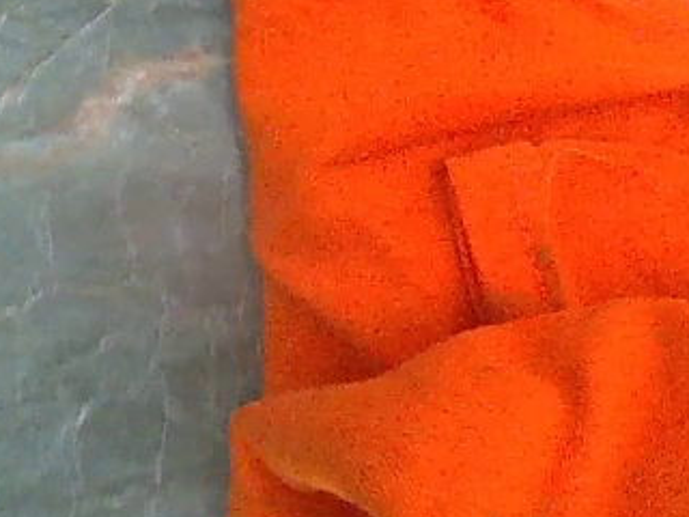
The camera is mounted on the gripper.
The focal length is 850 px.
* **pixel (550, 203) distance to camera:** 7 inches.
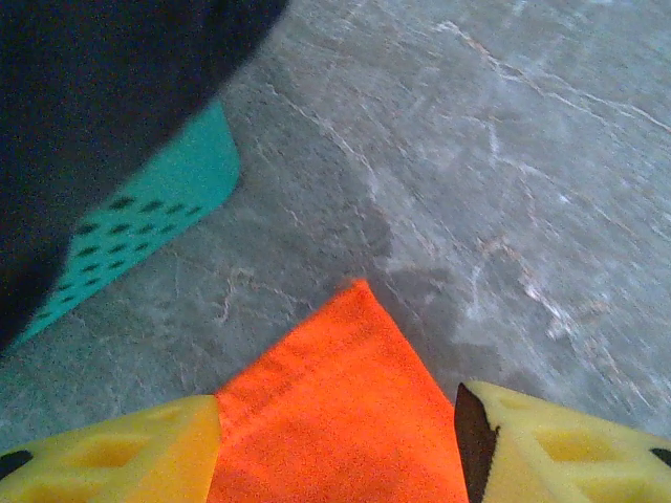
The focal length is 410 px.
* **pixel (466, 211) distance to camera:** 5 inches.
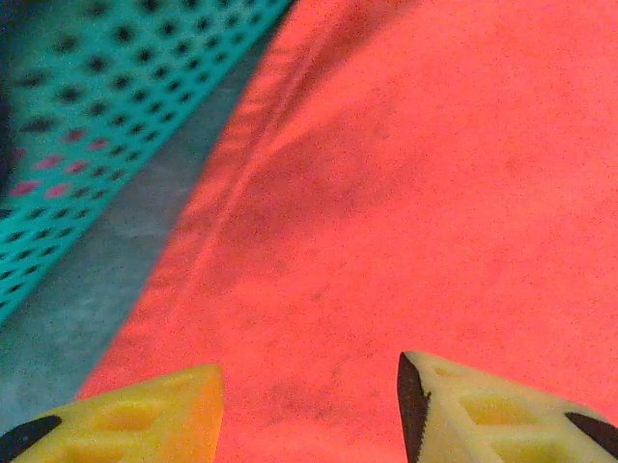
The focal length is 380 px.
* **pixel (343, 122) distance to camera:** 6 inches.
